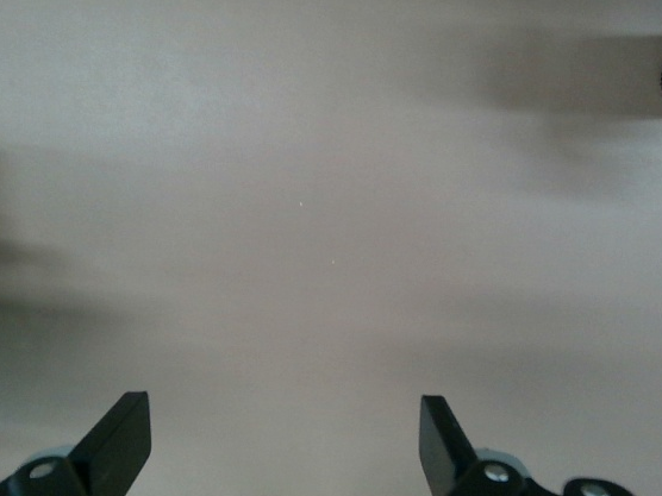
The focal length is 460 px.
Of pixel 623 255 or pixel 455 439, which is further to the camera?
pixel 623 255

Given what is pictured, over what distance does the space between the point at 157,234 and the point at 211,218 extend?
2.99 inches

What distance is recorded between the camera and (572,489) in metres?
0.099

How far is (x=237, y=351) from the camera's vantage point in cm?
62.7

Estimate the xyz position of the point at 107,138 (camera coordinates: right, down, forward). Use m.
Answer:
(-0.289, -0.142, 0.584)

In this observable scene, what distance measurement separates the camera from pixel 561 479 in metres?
0.648

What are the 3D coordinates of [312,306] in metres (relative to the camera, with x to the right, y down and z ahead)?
(-0.025, 0.077, 0.615)

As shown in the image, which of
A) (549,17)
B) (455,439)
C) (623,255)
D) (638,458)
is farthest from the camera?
(638,458)

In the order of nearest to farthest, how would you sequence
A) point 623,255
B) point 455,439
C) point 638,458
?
point 455,439 < point 623,255 < point 638,458

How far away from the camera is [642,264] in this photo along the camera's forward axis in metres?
0.598

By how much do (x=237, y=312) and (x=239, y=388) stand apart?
109 mm

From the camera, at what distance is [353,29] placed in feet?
1.828

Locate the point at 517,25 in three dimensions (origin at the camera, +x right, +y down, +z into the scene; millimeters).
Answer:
(225, -269, 553)

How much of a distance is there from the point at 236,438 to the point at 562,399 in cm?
45.1

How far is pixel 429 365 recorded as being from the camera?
62.5 centimetres

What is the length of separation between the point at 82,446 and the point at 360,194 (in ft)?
1.636

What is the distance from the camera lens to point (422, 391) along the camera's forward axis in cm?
63.1

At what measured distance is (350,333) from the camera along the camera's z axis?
0.620 metres

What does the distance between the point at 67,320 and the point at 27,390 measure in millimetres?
124

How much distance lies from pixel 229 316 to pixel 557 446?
1.587 ft

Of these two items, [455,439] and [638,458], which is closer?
[455,439]

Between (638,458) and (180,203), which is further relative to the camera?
(638,458)

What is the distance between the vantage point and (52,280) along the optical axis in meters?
0.616
